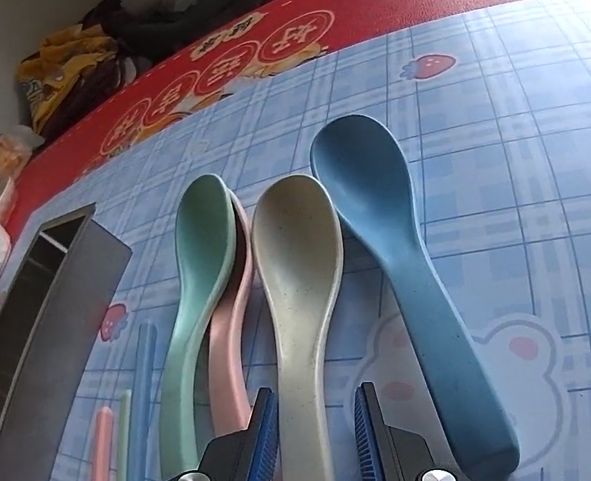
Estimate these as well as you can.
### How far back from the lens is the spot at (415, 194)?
~14.6 cm

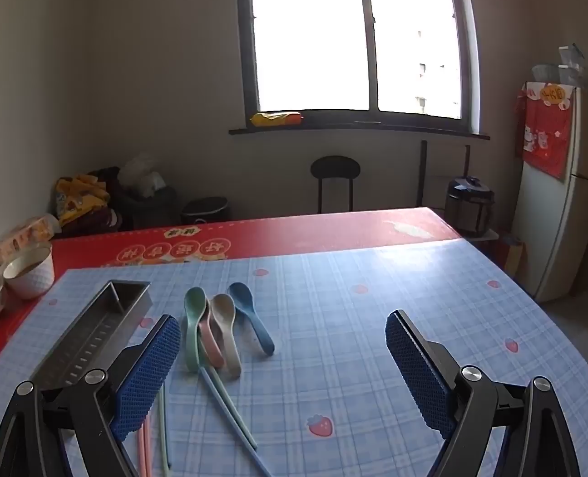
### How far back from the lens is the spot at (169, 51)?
~107.7 cm

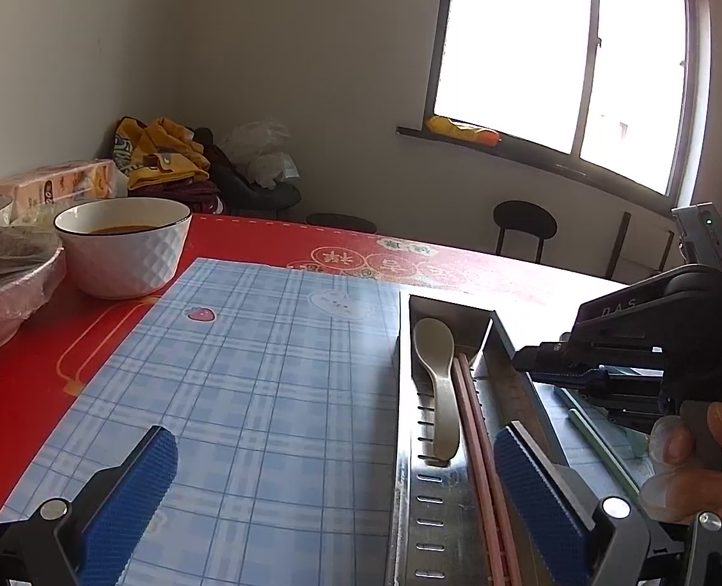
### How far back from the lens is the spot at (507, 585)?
~14.3 cm

